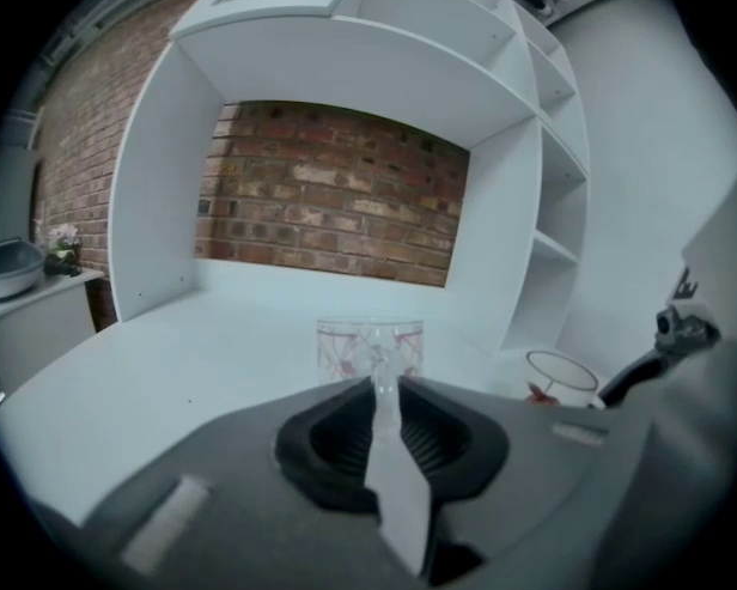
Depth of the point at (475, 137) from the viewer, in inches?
12.9

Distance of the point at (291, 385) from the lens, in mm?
191

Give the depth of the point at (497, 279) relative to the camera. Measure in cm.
32.2

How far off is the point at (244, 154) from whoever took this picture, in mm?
371

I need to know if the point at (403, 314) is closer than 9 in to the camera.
No.

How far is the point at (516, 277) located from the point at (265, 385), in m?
0.424

